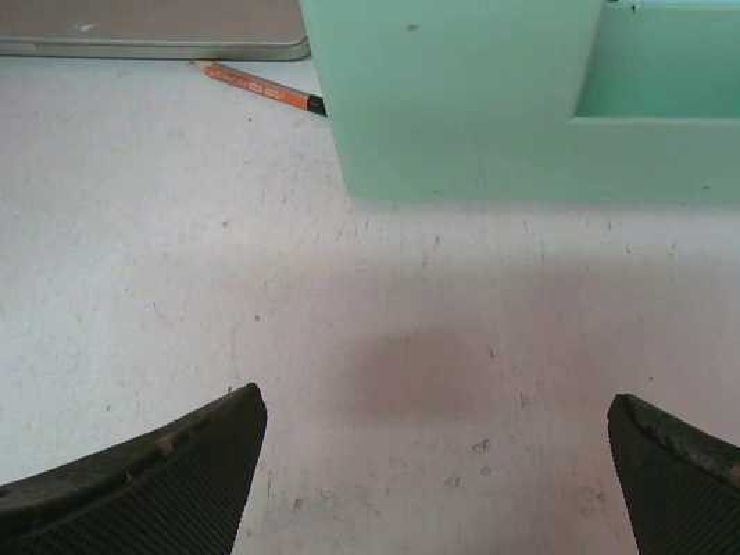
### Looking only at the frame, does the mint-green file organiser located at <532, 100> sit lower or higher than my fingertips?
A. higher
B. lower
A

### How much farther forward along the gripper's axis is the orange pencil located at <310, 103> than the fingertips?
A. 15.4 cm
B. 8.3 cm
A

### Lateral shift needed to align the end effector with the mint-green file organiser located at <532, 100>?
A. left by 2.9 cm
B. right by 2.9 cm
B

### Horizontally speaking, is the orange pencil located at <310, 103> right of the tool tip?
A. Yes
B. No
B

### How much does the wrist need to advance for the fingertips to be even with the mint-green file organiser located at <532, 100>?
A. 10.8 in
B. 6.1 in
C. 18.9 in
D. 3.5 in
D

